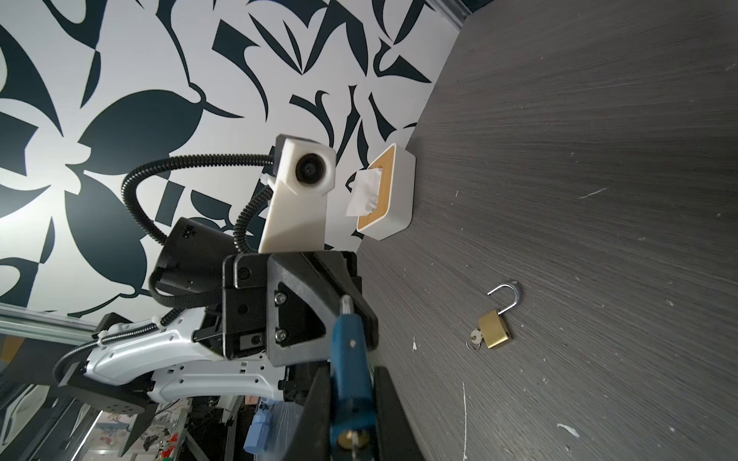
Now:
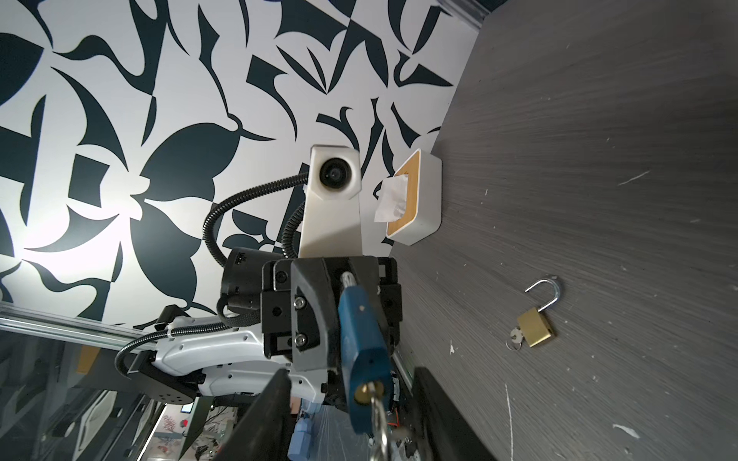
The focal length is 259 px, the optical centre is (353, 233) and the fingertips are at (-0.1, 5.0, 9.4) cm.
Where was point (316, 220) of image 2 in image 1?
[285, 213]
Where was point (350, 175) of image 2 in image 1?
[324, 172]
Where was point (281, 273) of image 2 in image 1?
[244, 269]
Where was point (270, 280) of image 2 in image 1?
[231, 277]
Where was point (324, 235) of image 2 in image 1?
[290, 227]
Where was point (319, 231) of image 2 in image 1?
[286, 223]
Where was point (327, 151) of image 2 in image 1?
[304, 146]
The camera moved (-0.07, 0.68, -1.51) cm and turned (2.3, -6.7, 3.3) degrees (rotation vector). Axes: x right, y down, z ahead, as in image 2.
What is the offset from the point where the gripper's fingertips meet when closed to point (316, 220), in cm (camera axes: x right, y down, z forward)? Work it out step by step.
In image 1: (285, 213)
Lens distortion: small
Without the rotation = (285, 213) rotated by (-2.3, 6.7, -3.3) degrees = (316, 227)
Disparity in y = 227 − 220 = 7 px, too small to triangulate
Depth by eye ≈ 18.5 cm
Right of the camera = (x − centre x) × depth / focal length = (316 − 353) × 18.5 / 259 = -2.6 cm
Down from the camera = (y − centre y) × depth / focal length = (220 − 233) × 18.5 / 259 = -0.9 cm
Offset = (right, down, depth) − fingertips = (-2.6, -0.9, 18.5) − (-0.1, 5.0, 9.4) = (-2.5, -5.9, 9.1) cm
Would closing now pinch that exact spot? no
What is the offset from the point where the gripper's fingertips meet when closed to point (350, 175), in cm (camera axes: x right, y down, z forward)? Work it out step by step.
In image 1: (324, 172)
Lens distortion: small
Without the rotation = (324, 172) rotated by (-2.3, 6.7, -3.3) degrees = (351, 184)
Disparity in y = 184 − 175 = 9 px, too small to triangulate
Depth by eye ≈ 17.4 cm
Right of the camera ≈ -0.2 cm
Down from the camera ≈ -3.6 cm
Offset = (right, down, depth) − fingertips = (-0.2, -3.6, 17.4) − (-0.1, 5.0, 9.4) = (-0.1, -8.6, 8.0) cm
Would closing now pinch that exact spot? no
